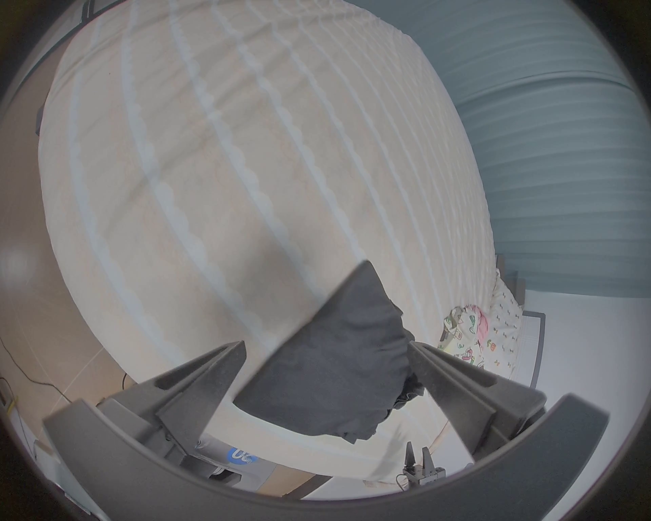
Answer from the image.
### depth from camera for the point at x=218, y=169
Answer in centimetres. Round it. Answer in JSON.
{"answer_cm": 14}

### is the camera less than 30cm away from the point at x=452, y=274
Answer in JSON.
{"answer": false}

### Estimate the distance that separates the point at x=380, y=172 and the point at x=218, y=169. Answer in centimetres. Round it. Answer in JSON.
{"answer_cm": 23}

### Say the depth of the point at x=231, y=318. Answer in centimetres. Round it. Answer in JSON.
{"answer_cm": 15}

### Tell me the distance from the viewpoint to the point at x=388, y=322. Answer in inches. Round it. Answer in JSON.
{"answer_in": 10}

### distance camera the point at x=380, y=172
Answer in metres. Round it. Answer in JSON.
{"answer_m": 0.26}

